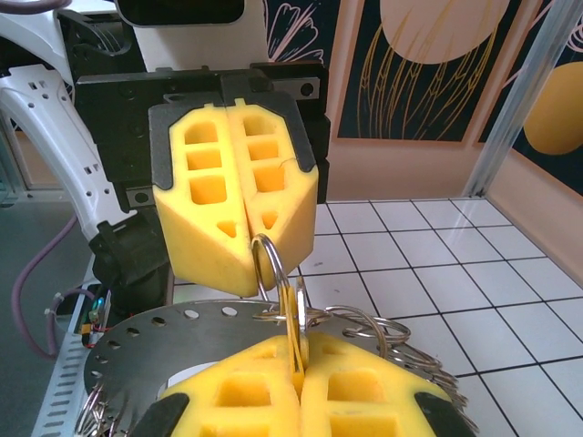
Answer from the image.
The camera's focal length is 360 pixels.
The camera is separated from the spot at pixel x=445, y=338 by 0.520 metres.
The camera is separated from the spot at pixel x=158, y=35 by 0.136 metres.
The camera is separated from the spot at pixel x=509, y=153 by 0.837 metres.
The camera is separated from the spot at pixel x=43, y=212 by 0.635 metres.
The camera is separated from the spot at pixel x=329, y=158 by 0.791 metres.
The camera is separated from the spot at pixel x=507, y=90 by 0.778 metres.
